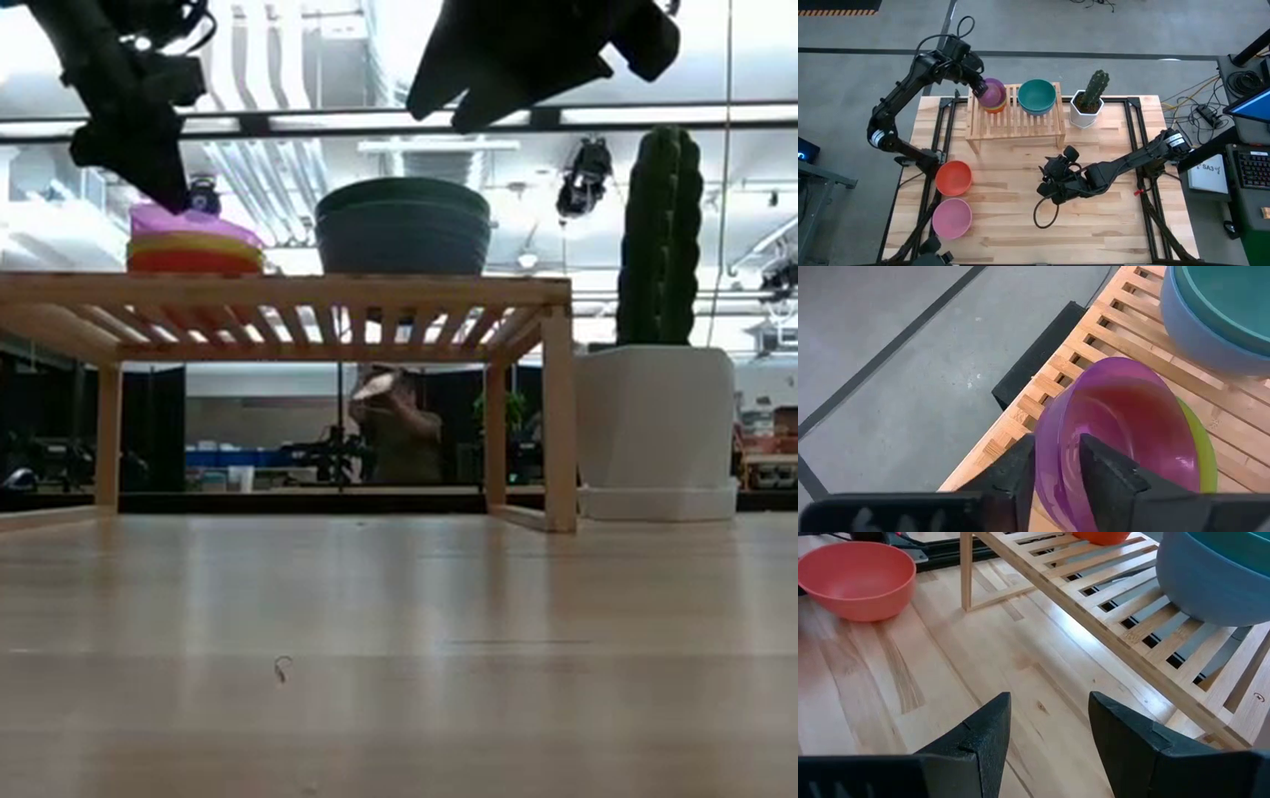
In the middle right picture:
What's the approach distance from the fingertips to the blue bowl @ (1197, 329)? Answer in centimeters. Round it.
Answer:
Around 8 centimeters.
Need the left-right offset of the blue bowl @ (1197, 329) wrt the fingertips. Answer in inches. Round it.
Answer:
Right: 4 inches.
